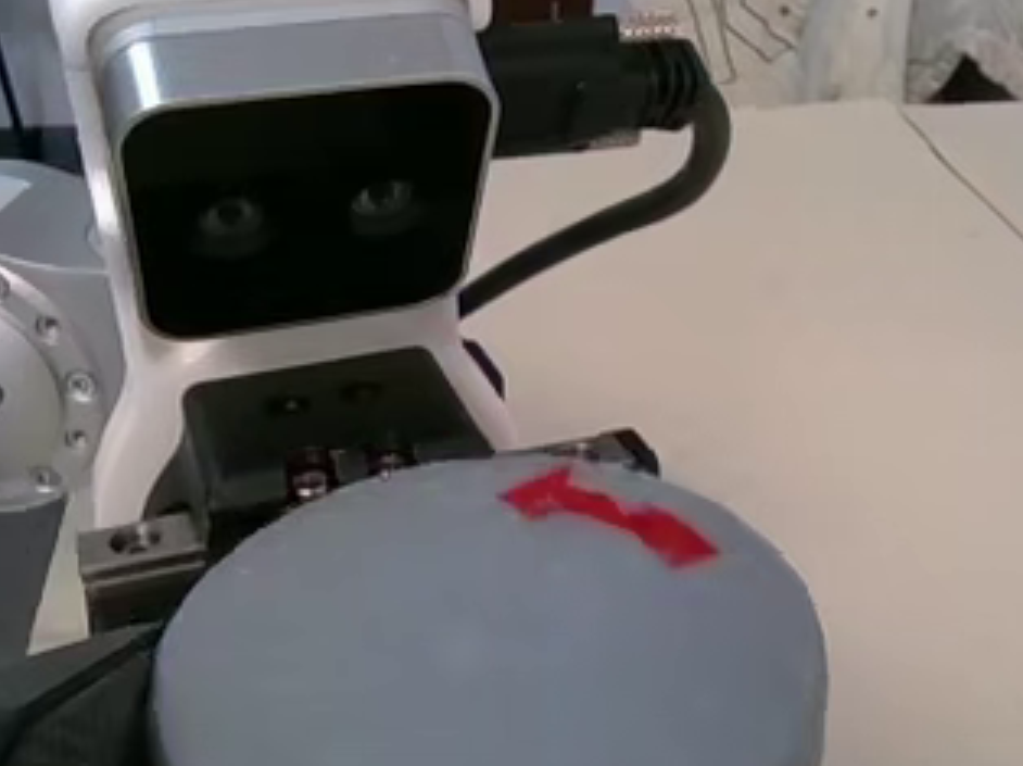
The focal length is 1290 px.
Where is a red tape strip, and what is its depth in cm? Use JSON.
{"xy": [672, 539], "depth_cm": 9.8}
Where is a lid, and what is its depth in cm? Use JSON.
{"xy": [493, 708], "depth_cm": 8.6}
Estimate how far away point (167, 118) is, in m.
0.125
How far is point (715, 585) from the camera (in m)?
0.095
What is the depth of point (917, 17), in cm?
122.3
